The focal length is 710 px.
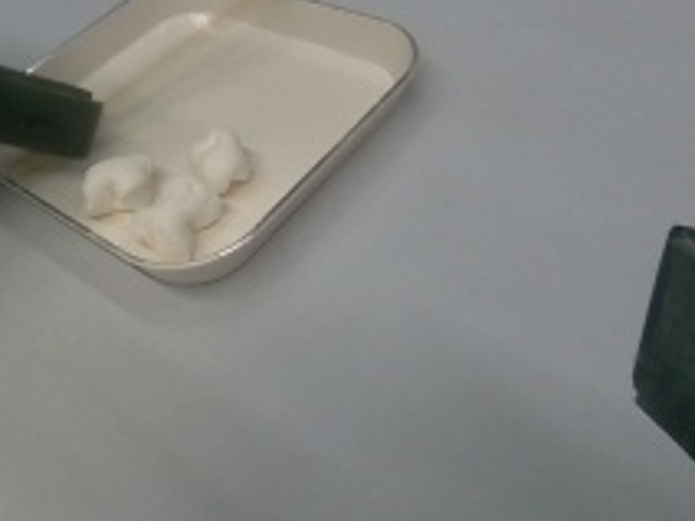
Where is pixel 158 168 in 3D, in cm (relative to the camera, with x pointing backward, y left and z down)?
(-27.0, 7.4, -3.6)

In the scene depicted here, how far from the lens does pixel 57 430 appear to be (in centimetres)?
20.4

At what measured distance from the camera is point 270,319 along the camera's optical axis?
22.6 cm

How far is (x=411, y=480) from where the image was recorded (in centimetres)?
19.3

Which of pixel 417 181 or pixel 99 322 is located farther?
pixel 417 181

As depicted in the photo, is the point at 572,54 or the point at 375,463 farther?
the point at 572,54

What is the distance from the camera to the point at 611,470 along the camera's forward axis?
194mm

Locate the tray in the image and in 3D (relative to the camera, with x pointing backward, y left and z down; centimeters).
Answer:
(375, 67), at (-30.0, -1.1, -8.1)

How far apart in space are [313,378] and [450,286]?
0.05 metres

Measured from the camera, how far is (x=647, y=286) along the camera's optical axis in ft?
0.75

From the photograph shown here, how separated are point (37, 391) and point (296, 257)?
95 millimetres

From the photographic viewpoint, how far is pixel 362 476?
19.4 centimetres

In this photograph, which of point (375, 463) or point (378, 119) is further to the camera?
point (378, 119)

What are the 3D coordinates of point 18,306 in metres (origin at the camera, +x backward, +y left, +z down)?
(-0.233, 0.114, 0.017)

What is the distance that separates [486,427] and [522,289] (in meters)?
0.05

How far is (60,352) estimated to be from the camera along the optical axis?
22.1 centimetres

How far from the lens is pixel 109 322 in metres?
0.23

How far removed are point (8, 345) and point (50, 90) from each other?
94 millimetres
